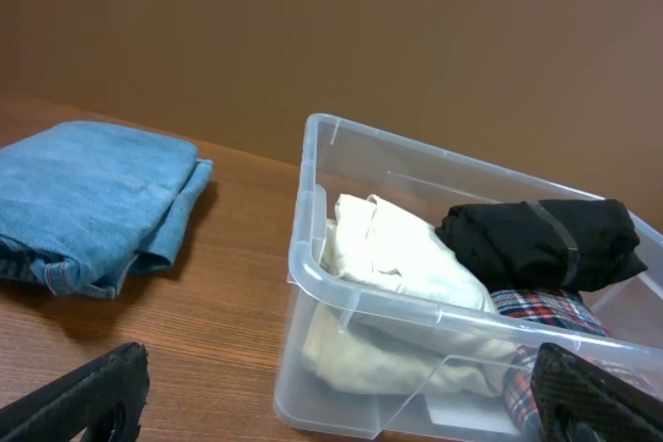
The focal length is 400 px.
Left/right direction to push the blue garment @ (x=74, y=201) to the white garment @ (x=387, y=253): right.
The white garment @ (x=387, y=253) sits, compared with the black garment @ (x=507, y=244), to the left in the photo.
